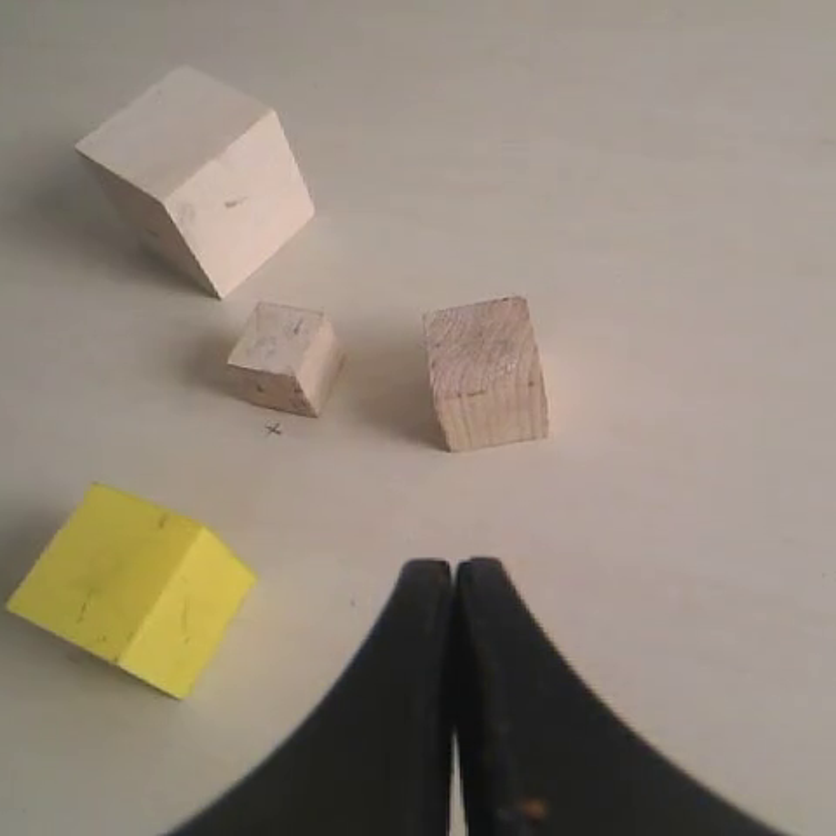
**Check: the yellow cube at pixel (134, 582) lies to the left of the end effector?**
Yes.

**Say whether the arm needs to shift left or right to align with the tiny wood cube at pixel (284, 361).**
Left.

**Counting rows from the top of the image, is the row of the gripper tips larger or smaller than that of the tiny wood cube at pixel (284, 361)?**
Larger.

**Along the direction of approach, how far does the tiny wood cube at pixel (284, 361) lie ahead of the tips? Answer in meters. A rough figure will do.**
0.29 meters.

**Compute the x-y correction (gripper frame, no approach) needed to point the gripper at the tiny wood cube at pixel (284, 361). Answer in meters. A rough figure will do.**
Left by 0.07 meters / down by 0.06 meters.

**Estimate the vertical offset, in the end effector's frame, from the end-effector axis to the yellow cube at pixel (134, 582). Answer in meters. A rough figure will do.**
Down by 0.12 meters.

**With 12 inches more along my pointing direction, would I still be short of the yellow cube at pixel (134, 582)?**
No.

